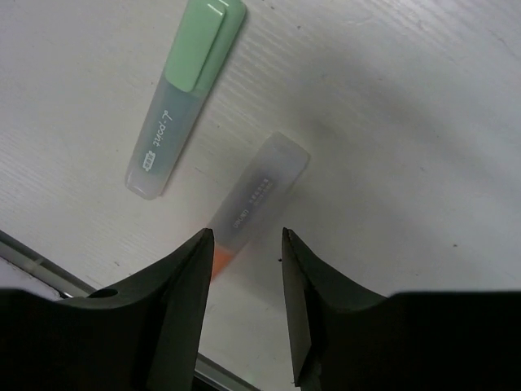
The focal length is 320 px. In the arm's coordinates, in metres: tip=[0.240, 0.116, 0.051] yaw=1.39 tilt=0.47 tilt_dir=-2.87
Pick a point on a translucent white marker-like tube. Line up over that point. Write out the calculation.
Translucent white marker-like tube: at (279, 162)
Spot straight below the gripper: (263, 200)
Error right in the picture: about 0.008 m
Error up in the picture: about 0.024 m
Picture right, in the arm's axes = (cos(yaw), sin(yaw)) = (cos(1.39), sin(1.39)) = (0.180, 0.984)
Picture up, in the arm's axes = (-sin(yaw), cos(yaw)) = (-0.984, 0.180)
Move = error right * picture right + error up * picture up = 0.008 * (0.180, 0.984) + 0.024 * (-0.984, 0.180) = (-0.022, 0.012) m
Goal = tip + move = (0.240, 0.116) + (-0.022, 0.012) = (0.218, 0.128) m
Distance to move = sqrt((-0.022)^2 + 0.012^2) = 0.025 m
Already lined up (within 0.02 m)? 0.025 >= 0.02, so no
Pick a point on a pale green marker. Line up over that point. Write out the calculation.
Pale green marker: at (210, 22)
Spot straight below the gripper: (263, 200)
Error right in the picture: about -0.021 m
Error up in the picture: about 0.090 m
Picture right, in the arm's axes = (cos(yaw), sin(yaw)) = (cos(1.39), sin(1.39)) = (0.180, 0.984)
Picture up, in the arm's axes = (-sin(yaw), cos(yaw)) = (-0.984, 0.180)
Move = error right * picture right + error up * picture up = -0.021 * (0.180, 0.984) + 0.090 * (-0.984, 0.180) = (-0.092, -0.004) m
Goal = tip + move = (0.240, 0.116) + (-0.092, -0.004) = (0.148, 0.112) m
Distance to move = sqrt((-0.092)^2 + (-0.004)^2) = 0.092 m
Already lined up (within 0.02 m)? 0.092 >= 0.02, so no
